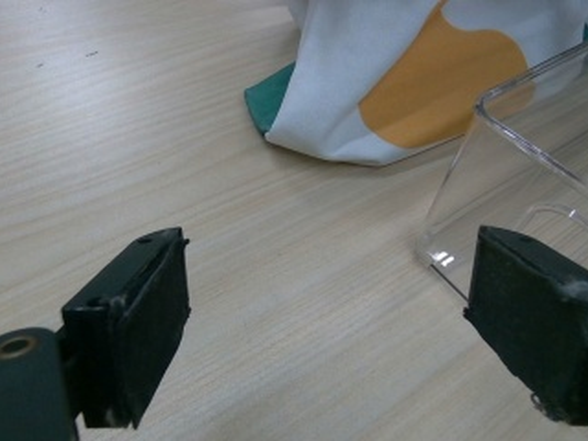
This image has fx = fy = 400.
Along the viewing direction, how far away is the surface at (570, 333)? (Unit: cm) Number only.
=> 6.7
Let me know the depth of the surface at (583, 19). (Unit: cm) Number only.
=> 20.5
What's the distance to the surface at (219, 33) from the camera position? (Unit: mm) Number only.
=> 306
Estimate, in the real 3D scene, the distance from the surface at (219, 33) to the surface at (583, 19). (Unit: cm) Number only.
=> 23.5
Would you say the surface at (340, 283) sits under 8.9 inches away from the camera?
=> Yes.
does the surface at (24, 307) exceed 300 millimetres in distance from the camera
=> No.
